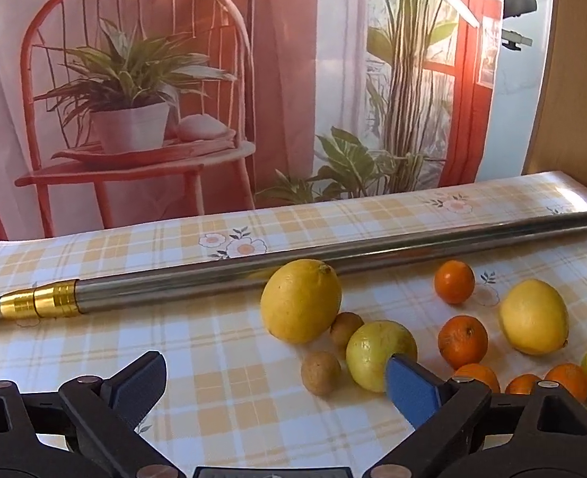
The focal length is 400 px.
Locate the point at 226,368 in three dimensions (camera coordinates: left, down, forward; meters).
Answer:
(0.047, 0.091, 0.265)

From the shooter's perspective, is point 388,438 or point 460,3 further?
point 460,3

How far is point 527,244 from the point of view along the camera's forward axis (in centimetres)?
39.7

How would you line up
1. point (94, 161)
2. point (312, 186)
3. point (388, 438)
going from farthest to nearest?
point (312, 186)
point (94, 161)
point (388, 438)

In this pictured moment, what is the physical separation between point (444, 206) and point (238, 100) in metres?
0.397

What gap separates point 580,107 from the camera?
21.70 inches

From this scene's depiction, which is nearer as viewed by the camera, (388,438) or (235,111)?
(388,438)

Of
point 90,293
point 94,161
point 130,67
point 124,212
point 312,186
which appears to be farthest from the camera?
point 312,186

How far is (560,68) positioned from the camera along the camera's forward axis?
1.785ft

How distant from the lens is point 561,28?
0.505m

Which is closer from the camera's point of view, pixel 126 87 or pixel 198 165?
pixel 126 87

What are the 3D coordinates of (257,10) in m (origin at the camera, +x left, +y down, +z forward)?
(0.055, -0.377, 0.576)

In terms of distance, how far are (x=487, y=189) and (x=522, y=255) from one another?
166mm

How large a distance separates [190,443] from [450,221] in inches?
14.23

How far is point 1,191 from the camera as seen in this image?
24.47 inches

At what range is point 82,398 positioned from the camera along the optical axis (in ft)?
0.263

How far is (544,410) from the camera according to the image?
0.259ft

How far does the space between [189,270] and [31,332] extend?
5.99 inches

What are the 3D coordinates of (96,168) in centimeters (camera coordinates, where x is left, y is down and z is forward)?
(36.3, -13.6, 66.4)

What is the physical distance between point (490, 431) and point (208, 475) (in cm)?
7.3

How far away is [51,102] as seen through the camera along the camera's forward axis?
572 millimetres

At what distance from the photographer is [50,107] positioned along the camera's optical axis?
575 mm

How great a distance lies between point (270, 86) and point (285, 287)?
1.655 feet
